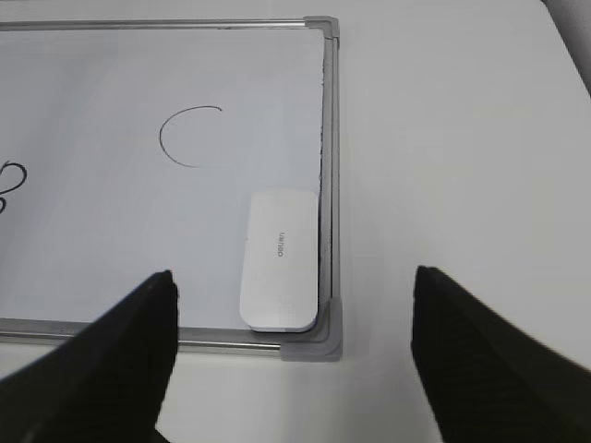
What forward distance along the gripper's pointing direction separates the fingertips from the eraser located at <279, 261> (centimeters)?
About 22 centimeters

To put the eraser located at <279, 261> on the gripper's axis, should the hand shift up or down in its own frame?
Down

